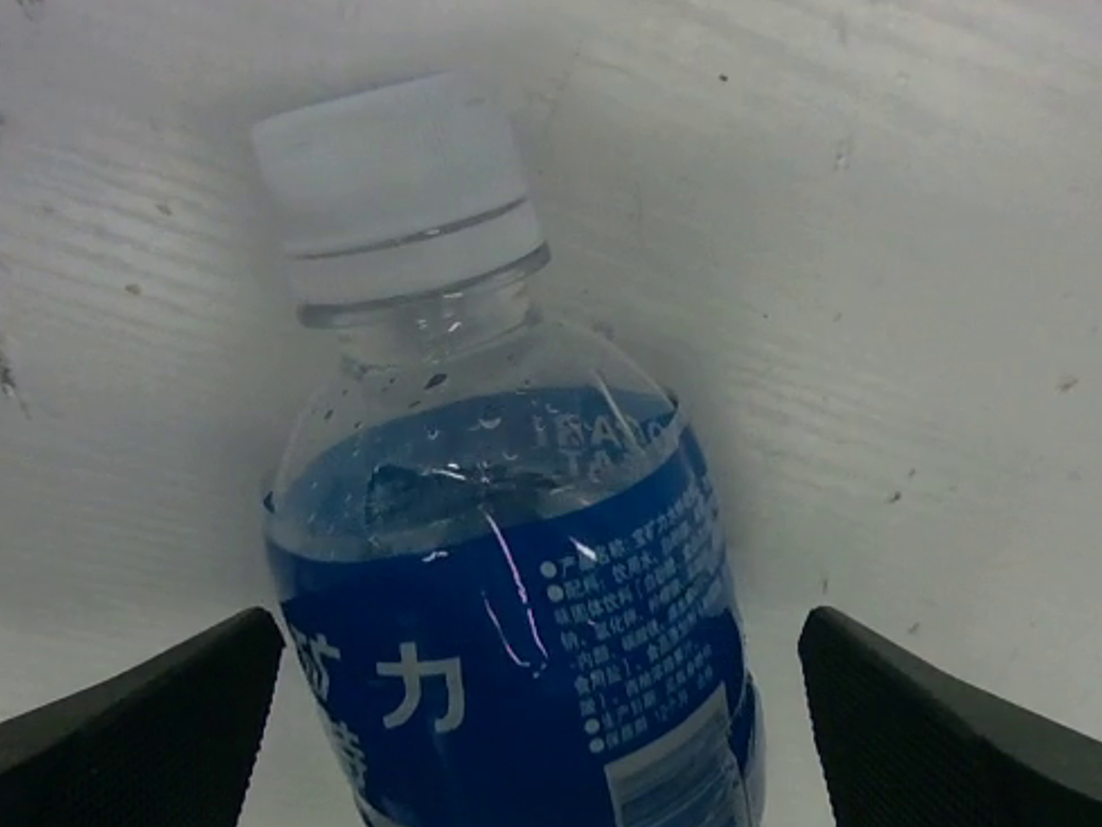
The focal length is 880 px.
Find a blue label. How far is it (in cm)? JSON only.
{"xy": [532, 688], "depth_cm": 10.7}
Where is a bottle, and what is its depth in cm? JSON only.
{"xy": [494, 535], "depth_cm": 10.4}
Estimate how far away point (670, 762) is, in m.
0.117
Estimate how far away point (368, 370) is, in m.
0.143
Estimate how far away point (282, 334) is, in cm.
14.5
